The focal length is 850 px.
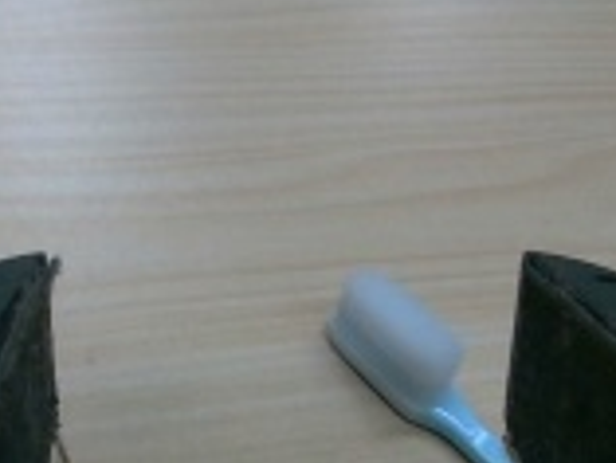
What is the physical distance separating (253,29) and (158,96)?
59 millimetres

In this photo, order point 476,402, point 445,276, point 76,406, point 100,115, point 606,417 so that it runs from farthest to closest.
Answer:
point 100,115, point 445,276, point 476,402, point 76,406, point 606,417

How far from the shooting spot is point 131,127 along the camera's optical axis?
0.220 metres

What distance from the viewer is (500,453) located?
0.157 meters

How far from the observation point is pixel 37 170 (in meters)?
0.197

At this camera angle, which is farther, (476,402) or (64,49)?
(64,49)

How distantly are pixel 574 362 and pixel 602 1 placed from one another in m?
0.318

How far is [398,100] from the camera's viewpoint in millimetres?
263

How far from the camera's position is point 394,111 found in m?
0.256

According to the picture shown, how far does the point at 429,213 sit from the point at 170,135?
0.226 ft

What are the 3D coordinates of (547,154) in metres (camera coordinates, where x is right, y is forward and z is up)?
(0.068, 0.255, 0.022)

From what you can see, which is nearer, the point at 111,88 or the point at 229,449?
the point at 229,449

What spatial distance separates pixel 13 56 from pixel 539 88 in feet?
0.549

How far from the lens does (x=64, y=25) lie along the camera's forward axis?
25.7 centimetres

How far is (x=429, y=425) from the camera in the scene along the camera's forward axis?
0.529 feet

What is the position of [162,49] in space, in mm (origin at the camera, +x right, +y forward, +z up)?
(-45, 257, 55)

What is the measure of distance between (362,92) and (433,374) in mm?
124

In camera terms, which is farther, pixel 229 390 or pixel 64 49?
pixel 64 49

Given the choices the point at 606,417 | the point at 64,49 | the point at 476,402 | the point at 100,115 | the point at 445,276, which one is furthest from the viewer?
the point at 64,49

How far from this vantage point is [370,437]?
0.156 m

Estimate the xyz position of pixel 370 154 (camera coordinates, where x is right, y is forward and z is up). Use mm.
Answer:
(16, 234, 21)

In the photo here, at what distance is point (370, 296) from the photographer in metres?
0.168

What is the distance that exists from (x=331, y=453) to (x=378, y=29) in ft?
0.614
